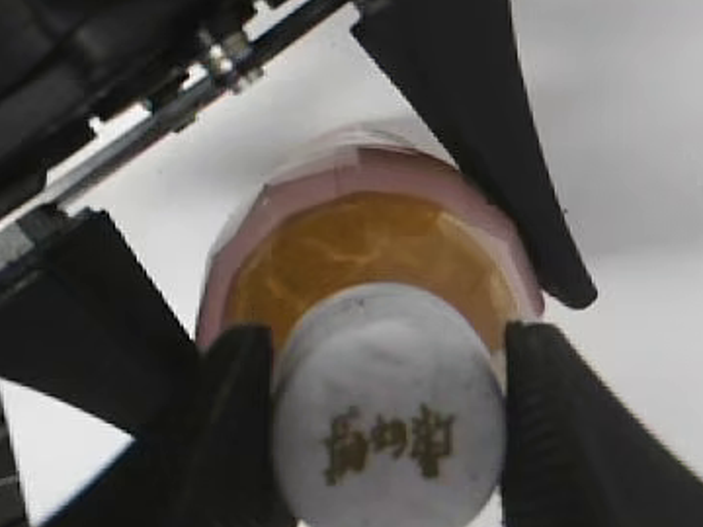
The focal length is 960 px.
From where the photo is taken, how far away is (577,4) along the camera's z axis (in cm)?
32.0

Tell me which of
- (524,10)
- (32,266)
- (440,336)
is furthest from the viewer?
(524,10)

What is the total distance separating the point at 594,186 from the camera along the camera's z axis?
33.0cm

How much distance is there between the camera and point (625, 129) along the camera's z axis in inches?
12.84

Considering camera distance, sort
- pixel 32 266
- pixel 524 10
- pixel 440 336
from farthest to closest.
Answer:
pixel 524 10 → pixel 32 266 → pixel 440 336

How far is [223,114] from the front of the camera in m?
0.33

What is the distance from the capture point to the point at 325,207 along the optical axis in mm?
158

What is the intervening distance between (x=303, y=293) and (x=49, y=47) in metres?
0.05

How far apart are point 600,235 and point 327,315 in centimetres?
23.3

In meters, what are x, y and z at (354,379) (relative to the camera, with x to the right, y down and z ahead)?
(0.000, 0.013, 0.111)

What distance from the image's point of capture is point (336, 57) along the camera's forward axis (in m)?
0.33

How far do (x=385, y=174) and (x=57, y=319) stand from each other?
0.06 meters

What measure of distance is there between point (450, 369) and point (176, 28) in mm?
64

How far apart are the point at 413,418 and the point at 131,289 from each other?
73mm

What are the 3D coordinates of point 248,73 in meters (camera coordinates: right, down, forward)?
(-0.016, -0.029, 0.145)

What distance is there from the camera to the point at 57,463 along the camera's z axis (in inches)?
13.88

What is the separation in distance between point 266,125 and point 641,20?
0.13m

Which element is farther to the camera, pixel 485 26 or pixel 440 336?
pixel 485 26

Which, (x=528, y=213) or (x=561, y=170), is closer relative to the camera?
(x=528, y=213)

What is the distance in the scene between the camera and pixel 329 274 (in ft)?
0.50

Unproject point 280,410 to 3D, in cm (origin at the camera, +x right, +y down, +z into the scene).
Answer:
(-0.8, 1.7, 11.3)

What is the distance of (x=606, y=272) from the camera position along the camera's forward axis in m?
0.33

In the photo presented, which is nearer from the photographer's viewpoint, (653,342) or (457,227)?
(457,227)
